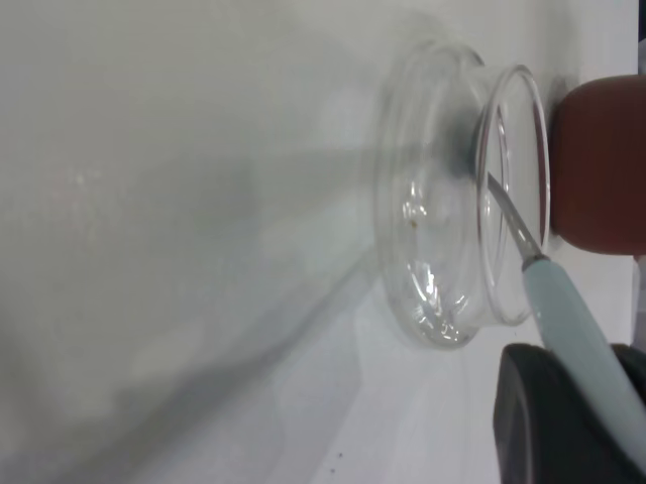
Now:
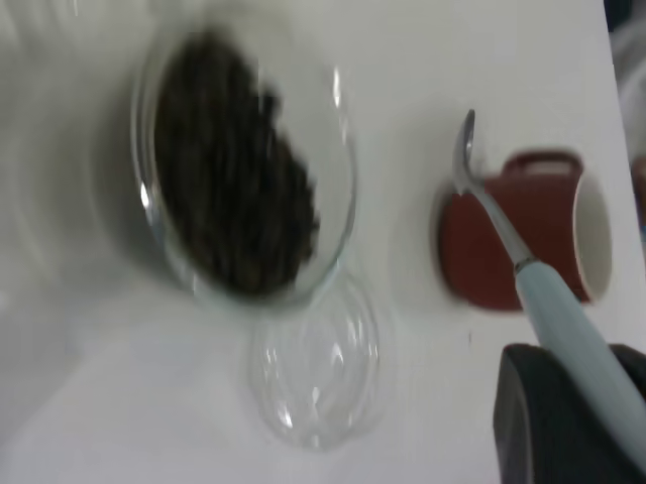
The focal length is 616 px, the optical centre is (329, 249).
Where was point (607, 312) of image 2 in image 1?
[615, 317]
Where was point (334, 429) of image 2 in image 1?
[445, 321]
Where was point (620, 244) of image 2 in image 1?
hidden
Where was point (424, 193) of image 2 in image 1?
[544, 66]
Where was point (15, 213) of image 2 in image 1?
out of view
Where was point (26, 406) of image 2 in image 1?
out of view
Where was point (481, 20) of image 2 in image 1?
out of view
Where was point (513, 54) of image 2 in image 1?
out of view
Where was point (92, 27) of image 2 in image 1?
out of view
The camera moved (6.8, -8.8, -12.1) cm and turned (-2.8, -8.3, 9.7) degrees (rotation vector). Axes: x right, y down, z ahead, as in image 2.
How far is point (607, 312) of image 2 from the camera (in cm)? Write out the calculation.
Same point in image 1: (615, 317)
Lens distortion: small
Without the rotation = (615, 317) rotated by (2.8, 8.3, -9.7) degrees = (737, 230)
Disparity in x = 737 - 607 = 130 px
Pixels from centre = 737 - 329 = 408 px
Depth = (focal length · move right - pixels from centre · move ahead) / disparity = (616 · 6.8 - 408 · (-12.1)) / 130 = (4188.8 - (-4936.8)) / 130 = 9125.6 / 130 = 70.2 cm
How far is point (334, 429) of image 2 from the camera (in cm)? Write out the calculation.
Same point in image 1: (445, 321)
Lens distortion: small
Without the rotation = (445, 321) rotated by (2.8, 8.3, -9.7) degrees = (548, 264)
Disparity in x = 548 - 334 = 214 px
Pixels from centre = 548 - 329 = 219 px
Depth = (focal length · move right - pixels from centre · move ahead) / disparity = (616 · 6.8 - 219 · (-12.1)) / 214 = (4188.8 - (-2649.9)) / 214 = 6838.7 / 214 = 32.0 cm
